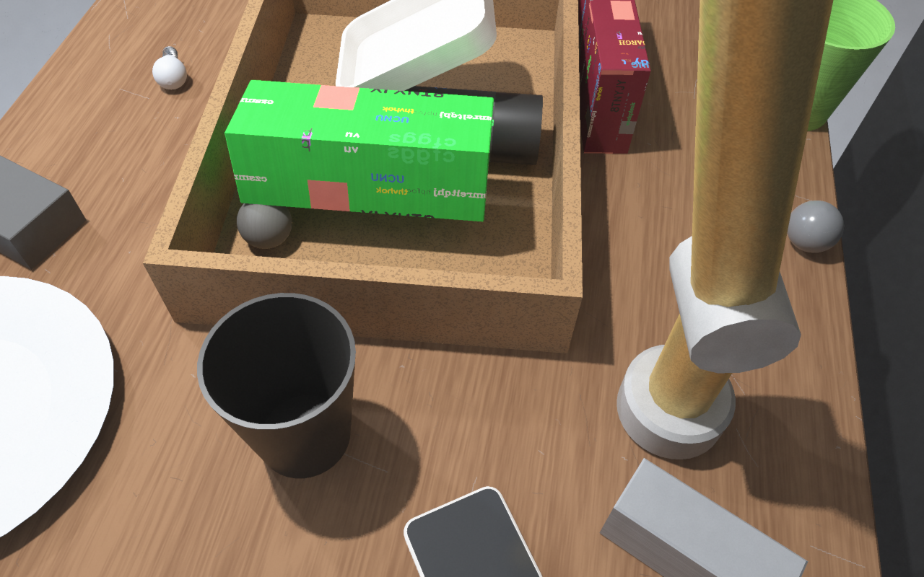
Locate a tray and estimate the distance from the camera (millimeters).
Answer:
(410, 37), 657 millimeters

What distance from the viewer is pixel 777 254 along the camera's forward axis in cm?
36.6

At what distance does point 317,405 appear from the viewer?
0.536m

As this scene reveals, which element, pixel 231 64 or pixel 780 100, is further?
pixel 231 64

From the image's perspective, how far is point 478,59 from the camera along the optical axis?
2.492ft

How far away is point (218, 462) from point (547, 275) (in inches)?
11.16

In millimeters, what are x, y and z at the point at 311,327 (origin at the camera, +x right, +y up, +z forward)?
(-96, -25, 481)

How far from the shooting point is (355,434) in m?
0.528

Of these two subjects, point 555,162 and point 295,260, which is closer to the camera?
point 295,260

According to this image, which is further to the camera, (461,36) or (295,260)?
(461,36)

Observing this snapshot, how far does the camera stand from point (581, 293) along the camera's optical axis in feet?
1.673

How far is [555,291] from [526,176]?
18.8cm

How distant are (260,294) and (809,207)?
43.3 centimetres

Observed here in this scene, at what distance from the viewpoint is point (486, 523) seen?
486 mm

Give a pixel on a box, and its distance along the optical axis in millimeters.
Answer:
[610,73], 617 millimeters

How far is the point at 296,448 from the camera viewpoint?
450 millimetres

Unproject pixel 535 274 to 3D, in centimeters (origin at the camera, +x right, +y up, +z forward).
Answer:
(5.9, 1.1, 60.7)

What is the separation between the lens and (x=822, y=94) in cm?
67.0

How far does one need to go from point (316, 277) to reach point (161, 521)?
0.613ft
